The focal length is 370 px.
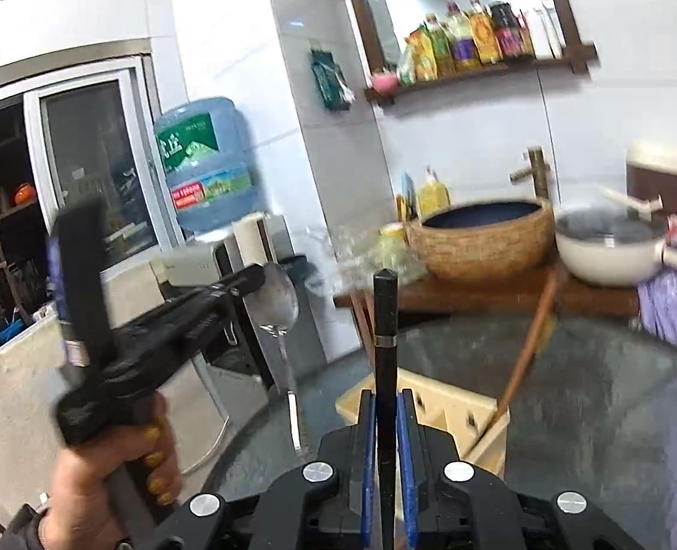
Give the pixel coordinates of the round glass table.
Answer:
[653,398]

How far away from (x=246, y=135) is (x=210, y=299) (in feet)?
3.410

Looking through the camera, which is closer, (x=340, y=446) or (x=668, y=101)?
(x=340, y=446)

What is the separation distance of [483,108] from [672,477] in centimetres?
110.8

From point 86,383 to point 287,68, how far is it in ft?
3.298

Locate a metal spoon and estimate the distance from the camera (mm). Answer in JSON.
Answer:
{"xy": [279, 302], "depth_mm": 281}

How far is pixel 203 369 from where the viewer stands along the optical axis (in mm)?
1235

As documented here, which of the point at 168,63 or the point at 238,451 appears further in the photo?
the point at 168,63

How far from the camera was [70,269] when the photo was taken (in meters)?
0.139

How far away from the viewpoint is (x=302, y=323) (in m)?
1.200

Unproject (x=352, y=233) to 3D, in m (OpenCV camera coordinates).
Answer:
(0.041, -0.122, 1.074)

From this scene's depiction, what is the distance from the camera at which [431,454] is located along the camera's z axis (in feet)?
0.270

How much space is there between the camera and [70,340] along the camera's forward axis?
0.449 ft

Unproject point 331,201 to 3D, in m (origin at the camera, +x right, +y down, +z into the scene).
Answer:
(-0.023, -0.216, 1.070)

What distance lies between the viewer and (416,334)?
28.50 inches

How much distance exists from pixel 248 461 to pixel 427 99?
1161 mm

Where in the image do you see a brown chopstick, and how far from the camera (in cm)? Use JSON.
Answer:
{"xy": [524, 362], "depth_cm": 22.0}

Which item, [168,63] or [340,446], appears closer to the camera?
[340,446]

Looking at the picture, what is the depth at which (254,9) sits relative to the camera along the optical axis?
89.2 cm

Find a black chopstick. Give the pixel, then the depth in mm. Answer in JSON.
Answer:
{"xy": [385, 326], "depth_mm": 100}

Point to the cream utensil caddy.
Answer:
(432,415)

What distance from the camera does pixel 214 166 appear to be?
38.24 inches
